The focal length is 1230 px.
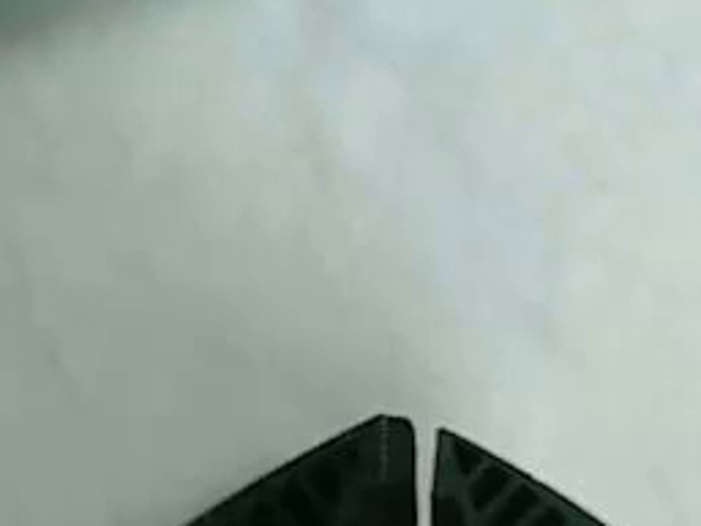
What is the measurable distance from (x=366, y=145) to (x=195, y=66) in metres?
0.023

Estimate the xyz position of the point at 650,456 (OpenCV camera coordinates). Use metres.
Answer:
(0.035, 0.023, 0.141)

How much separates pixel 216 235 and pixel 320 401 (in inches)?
0.92

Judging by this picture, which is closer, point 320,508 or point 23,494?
point 320,508

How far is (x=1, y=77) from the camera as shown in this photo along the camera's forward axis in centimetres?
15.2

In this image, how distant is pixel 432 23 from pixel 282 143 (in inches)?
0.91

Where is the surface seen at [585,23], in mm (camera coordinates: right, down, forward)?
(28, -29, 147)

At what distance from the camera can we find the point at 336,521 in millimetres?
113

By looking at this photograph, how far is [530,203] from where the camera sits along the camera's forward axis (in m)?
0.145

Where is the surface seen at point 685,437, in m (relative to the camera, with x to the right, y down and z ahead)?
(0.039, 0.020, 0.141)

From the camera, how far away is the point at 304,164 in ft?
0.486

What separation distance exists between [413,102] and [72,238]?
0.142ft

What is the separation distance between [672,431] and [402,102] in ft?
0.166

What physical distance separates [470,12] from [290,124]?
26 millimetres

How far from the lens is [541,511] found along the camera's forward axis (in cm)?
11.4

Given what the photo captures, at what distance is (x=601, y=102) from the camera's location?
146 millimetres

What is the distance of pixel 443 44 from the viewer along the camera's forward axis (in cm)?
14.8

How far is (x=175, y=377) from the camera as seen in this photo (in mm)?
146

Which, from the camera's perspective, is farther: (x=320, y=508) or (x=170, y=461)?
(x=170, y=461)

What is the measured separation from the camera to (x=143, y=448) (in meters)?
0.146
